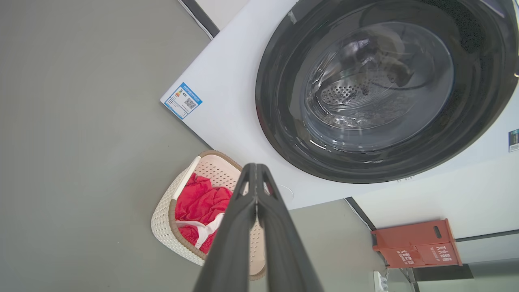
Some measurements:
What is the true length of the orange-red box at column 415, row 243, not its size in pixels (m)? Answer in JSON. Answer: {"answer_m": 0.47}
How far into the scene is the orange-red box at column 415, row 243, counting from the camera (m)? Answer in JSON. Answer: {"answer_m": 1.25}
